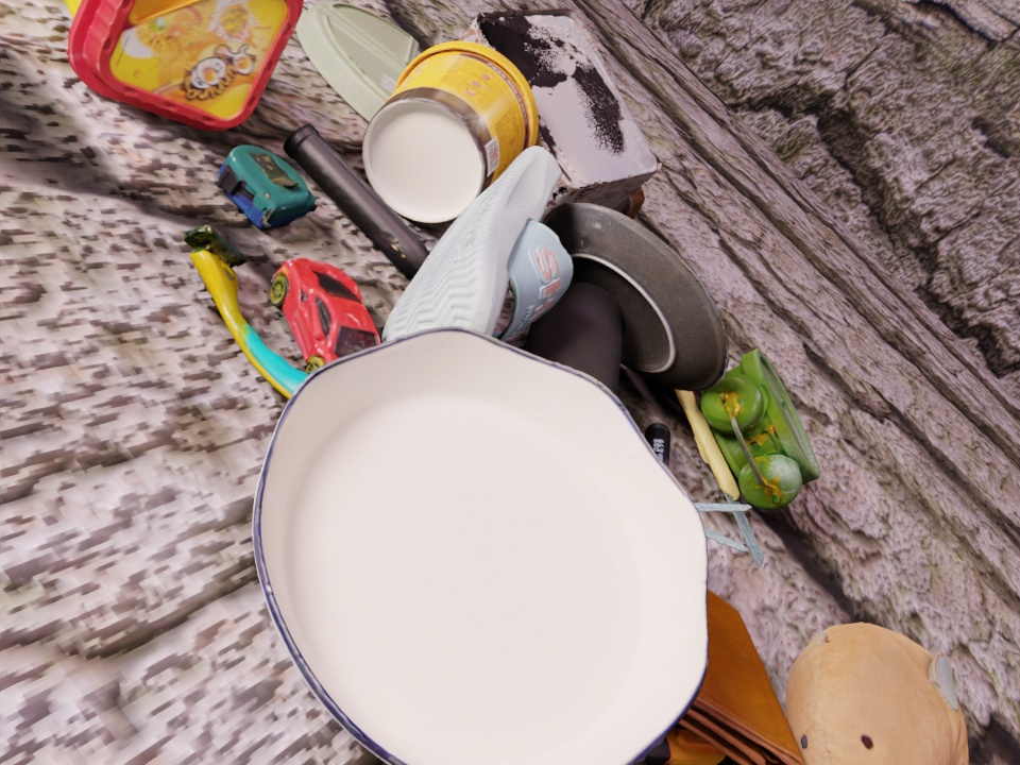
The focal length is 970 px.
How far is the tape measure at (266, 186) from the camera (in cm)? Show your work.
Edges: (231, 150), (295, 220)
Real span ≈ 5.7 cm
Span in the image = √((295 - 231)² + (220 - 150)²) = 95 px
Depth = focal length × real span / span in the image = 970 × 5.7 / 95 = 58.2 cm
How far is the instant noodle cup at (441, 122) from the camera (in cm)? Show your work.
Edges: (375, 192), (515, 65)
Real span ≈ 14.3 cm
Span in the image = √((515 - 375)² + (192 - 65)²) = 189 px
Depth = focal length × real span / span in the image = 970 × 14.3 / 189 = 73.4 cm
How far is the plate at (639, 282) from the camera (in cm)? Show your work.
Edges: (587, 202), (698, 390)
Real span ≈ 16.3 cm
Span in the image = √((698 - 587)² + (390 - 202)²) = 218 px
Depth = focal length × real span / span in the image = 970 × 16.3 / 218 = 72.5 cm
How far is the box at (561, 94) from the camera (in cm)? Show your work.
Edges: (514, 10), (621, 211)
Real span ≈ 21.2 cm
Span in the image = √((621 - 514)² + (211 - 10)²) = 228 px
Depth = focal length × real span / span in the image = 970 × 21.2 / 228 = 90.2 cm
